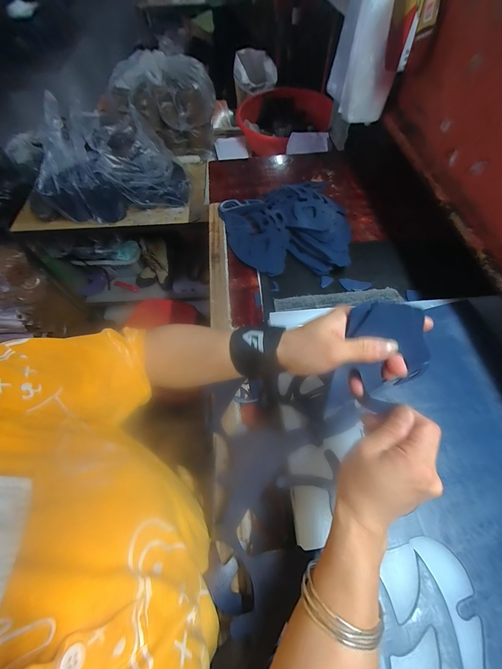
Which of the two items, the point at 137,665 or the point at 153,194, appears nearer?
the point at 137,665

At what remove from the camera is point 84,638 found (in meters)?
0.144

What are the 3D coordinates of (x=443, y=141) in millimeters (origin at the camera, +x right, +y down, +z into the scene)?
(346, -346, 450)

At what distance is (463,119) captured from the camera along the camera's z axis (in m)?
0.416

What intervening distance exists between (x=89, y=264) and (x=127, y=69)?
0.777 meters

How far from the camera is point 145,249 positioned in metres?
1.249

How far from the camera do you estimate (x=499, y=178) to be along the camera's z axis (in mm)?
372

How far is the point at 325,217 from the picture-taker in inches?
21.33

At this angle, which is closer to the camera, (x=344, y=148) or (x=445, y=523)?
(x=445, y=523)

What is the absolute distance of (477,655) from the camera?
0.793ft

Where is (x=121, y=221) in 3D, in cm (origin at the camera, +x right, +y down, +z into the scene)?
(-48.0, -42.0, 93.0)

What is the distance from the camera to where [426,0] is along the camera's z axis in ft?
1.318

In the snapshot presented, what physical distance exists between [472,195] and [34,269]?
4.742ft

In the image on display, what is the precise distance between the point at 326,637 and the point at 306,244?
0.529m

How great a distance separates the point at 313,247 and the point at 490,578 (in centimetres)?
51.6

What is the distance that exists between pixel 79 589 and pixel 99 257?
1.288 meters

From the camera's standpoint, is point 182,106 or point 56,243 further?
point 56,243

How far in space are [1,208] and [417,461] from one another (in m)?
1.480

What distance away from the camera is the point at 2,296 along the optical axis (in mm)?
1022

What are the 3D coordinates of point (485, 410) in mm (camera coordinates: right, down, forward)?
(320, 103, 343)

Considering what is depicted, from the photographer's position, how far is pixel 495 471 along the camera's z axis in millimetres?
310

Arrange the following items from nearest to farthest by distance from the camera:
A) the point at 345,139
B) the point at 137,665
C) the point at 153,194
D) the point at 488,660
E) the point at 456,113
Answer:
the point at 137,665 → the point at 488,660 → the point at 456,113 → the point at 345,139 → the point at 153,194

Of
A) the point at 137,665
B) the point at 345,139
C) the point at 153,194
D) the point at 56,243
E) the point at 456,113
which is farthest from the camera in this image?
the point at 56,243
